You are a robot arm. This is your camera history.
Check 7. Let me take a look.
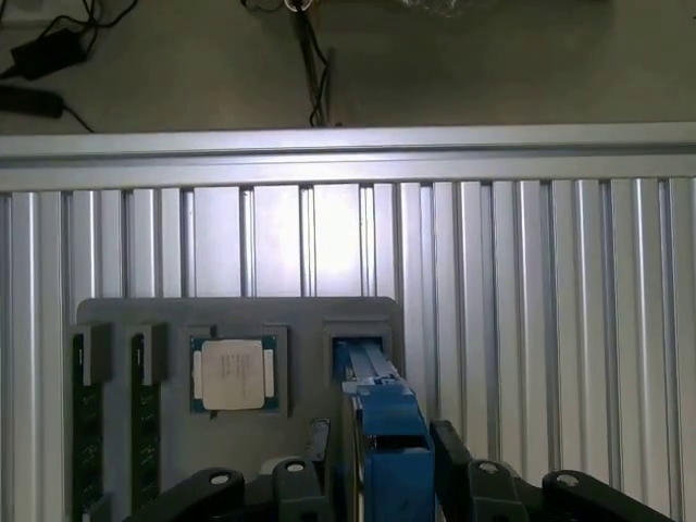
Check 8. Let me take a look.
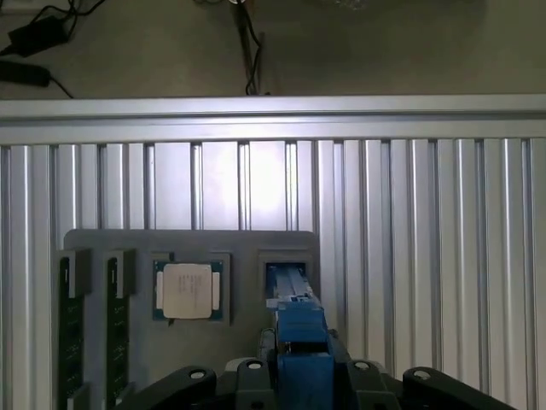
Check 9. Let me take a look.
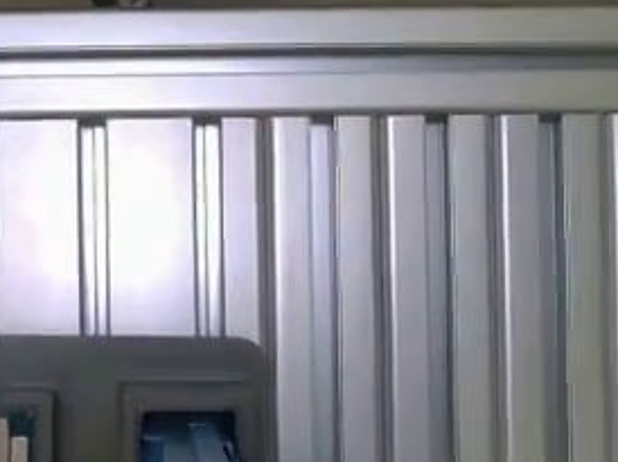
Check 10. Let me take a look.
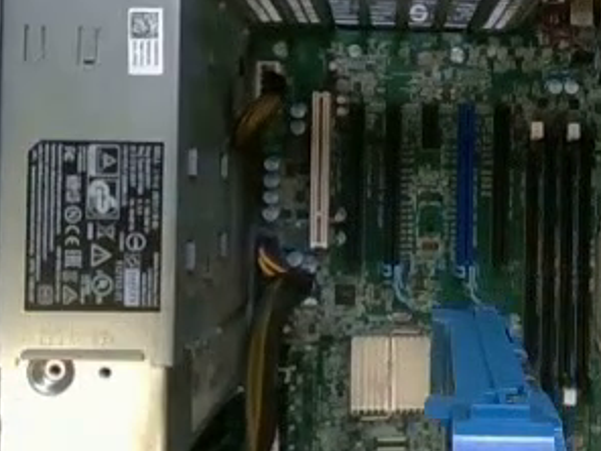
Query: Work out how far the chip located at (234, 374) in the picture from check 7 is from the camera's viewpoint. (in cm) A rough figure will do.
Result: It's about 26 centimeters away.
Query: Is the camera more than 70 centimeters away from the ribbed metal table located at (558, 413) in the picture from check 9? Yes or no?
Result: No.
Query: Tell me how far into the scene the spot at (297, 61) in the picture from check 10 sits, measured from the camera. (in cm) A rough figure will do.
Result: Estimated at 45 centimeters.
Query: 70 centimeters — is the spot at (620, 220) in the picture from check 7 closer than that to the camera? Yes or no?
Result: Yes.
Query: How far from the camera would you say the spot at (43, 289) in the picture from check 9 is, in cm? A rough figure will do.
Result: Looks like 29 centimeters.
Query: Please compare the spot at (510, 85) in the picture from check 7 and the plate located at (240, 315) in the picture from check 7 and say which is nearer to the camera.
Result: Closer: the plate located at (240, 315) in the picture from check 7
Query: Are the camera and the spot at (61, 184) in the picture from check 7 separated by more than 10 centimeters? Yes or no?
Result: Yes.
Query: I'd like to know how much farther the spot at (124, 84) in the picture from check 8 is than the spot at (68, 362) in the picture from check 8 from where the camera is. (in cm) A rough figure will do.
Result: 88 centimeters more distance.
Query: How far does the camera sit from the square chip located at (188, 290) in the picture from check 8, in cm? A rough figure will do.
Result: The depth is 26 centimeters.
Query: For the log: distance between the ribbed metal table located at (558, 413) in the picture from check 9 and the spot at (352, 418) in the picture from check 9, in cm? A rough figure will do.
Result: approx 7 centimeters
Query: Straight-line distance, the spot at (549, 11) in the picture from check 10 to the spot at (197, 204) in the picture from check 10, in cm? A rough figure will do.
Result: It's about 22 centimeters.
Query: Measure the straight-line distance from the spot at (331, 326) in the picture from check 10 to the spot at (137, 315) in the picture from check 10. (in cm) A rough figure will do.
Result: Close to 16 centimeters.
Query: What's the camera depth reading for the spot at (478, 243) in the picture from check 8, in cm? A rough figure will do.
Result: About 28 centimeters.
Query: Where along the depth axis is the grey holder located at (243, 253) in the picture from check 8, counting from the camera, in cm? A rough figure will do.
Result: Maybe 27 centimeters.
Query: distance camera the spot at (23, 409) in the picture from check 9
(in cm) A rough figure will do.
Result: It's about 27 centimeters away.
